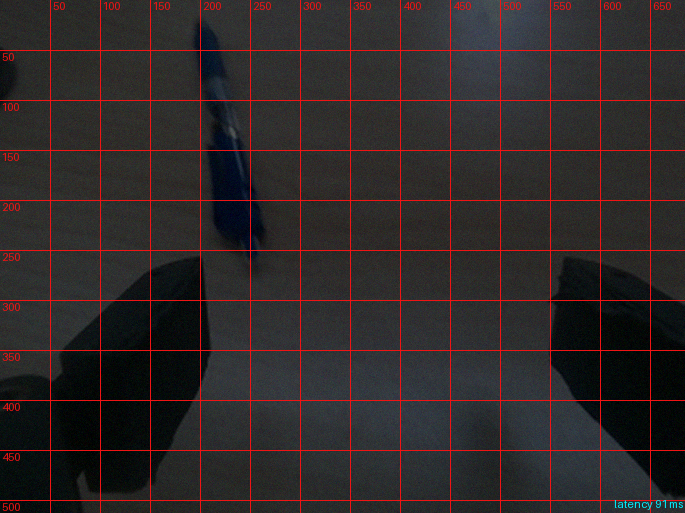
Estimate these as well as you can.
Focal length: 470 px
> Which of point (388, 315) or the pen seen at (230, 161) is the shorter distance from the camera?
point (388, 315)
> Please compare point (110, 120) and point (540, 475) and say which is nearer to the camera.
point (540, 475)
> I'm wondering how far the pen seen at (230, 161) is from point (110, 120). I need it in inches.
roughly 3 inches
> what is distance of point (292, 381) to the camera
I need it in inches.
roughly 5 inches
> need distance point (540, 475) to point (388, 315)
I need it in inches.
roughly 2 inches
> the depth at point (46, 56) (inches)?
roughly 9 inches
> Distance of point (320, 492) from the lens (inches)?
roughly 5 inches
